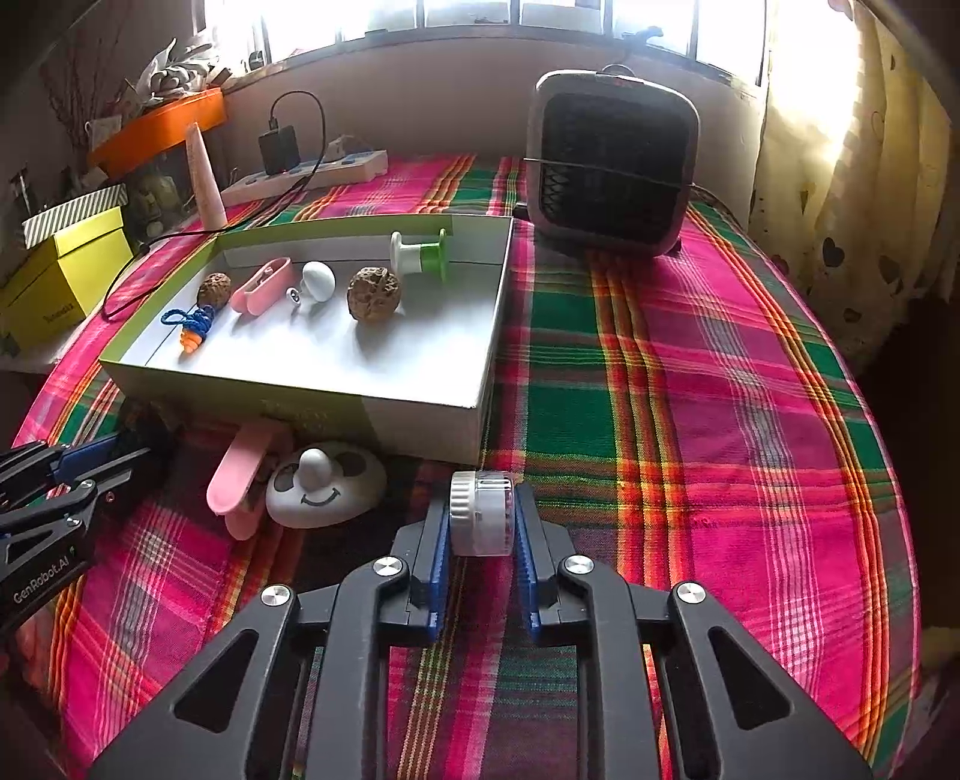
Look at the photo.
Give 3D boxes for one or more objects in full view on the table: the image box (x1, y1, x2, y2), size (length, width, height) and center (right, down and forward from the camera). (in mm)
1. white smiling face clip: [266, 442, 386, 529]; [41, 31, 26]; [-52, 34, 116] mm

